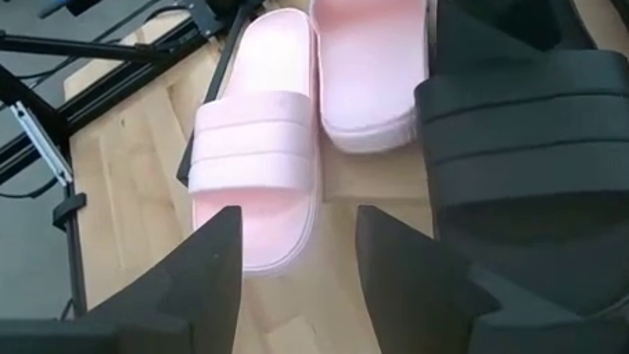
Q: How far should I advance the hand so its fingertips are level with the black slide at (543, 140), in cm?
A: 11.4 cm
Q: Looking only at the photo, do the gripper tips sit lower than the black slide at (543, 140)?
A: yes
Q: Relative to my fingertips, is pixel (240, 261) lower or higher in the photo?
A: lower
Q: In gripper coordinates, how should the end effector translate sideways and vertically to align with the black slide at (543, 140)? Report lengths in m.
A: 0.130 m to the right / 0.021 m down
